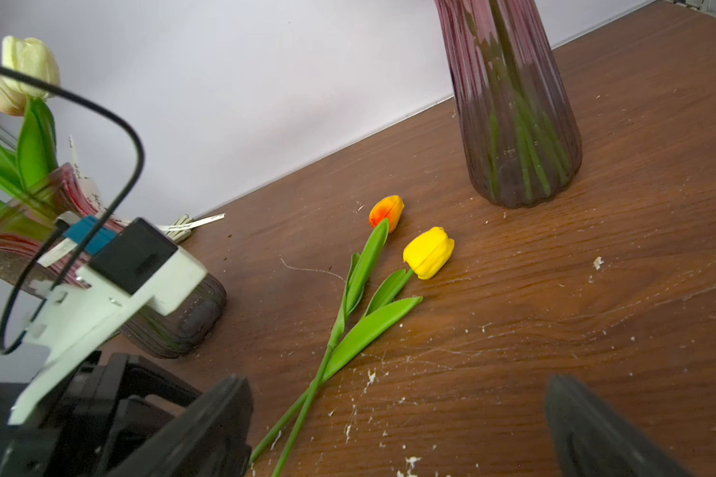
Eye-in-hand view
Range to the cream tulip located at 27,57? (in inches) The distance between the lens and the cream tulip located at 27,57 is 11 inches.
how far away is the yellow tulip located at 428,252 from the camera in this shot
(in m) The range from the camera to the yellow tulip located at 428,252 is 0.28 meters.
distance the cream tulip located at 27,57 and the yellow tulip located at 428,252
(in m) The yellow tulip located at 428,252 lies at a distance from the cream tulip located at 27,57 of about 0.37 meters.
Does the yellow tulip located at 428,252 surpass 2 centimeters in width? Yes.
